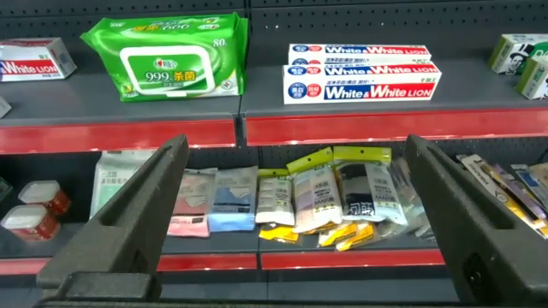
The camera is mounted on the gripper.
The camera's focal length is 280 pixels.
Is the blue-white pack located up or down from the toothpaste box near (336, 82), as seen in the picture?
Answer:
Down
From the camera's view, to reach the blue-white pack, which way must the toothpaste box near (336, 82) travel horizontally?
Answer:
Left
Does the toothpaste box near (336, 82) lie farther from the camera than the blue-white pack, or closer to it?
Answer:
Closer
Is the toothpaste box near (336, 82) more than 3.5 inches in width?
Answer:
Nope
Is the blue-white pack over 2 inches across?
Answer:
Yep
